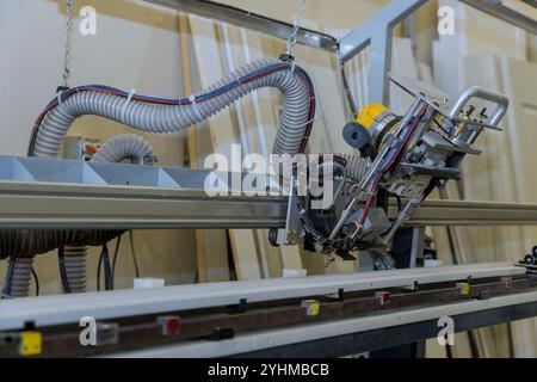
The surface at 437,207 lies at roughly 8.1 feet from the camera.
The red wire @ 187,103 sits 7.3 feet from the camera.
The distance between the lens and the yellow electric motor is 7.2 feet.
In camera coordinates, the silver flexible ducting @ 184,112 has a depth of 7.3 feet.
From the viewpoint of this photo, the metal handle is 7.3 feet away.
